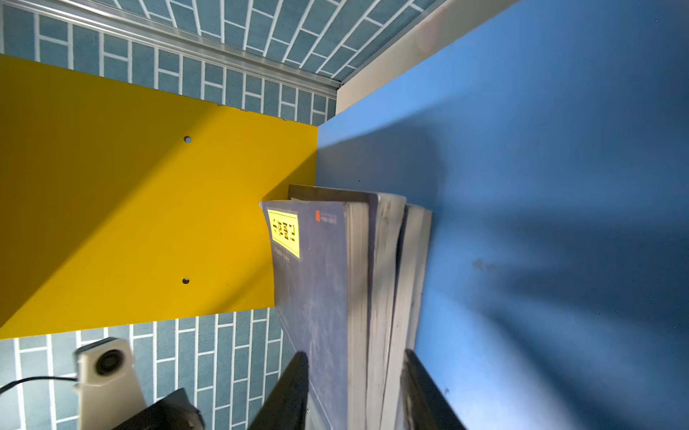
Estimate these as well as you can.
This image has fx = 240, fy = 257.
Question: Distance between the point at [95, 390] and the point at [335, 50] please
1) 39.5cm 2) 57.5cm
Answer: 2

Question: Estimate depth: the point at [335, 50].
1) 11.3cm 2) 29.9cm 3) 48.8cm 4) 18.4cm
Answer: 3

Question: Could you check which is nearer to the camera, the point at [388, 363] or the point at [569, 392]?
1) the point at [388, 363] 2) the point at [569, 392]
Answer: 2

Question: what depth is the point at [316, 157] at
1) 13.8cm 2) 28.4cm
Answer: 2

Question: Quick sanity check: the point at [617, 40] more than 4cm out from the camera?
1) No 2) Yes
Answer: 2

